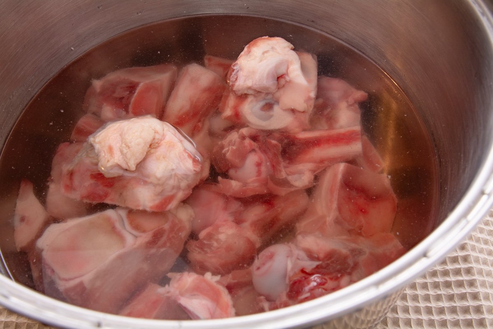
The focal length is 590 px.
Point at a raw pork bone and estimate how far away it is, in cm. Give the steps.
Pixel: (110, 254)
Opposite edges: (44, 276), (190, 229)
Size in pixels = sqrt((190 - 44)^2 + (276 - 229)^2) = 153 px
Actual size: about 9.5 cm
Depth = focal length * actual size / size in pixels = 590 * 9.5 / 153 = 36.6 cm
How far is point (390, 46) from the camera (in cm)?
45.7
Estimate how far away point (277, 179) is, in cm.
39.2
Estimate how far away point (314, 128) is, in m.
0.42
